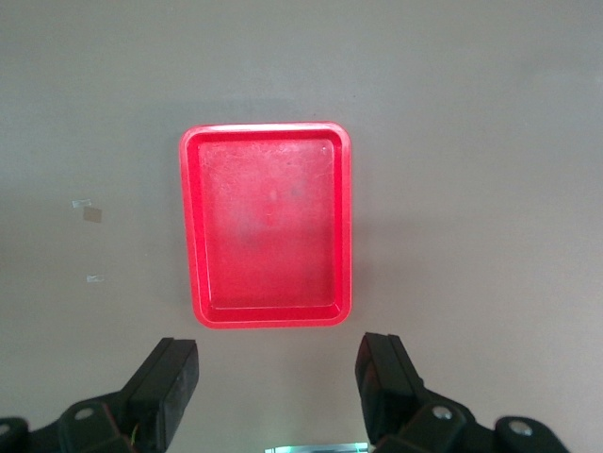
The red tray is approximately 263 mm in width.
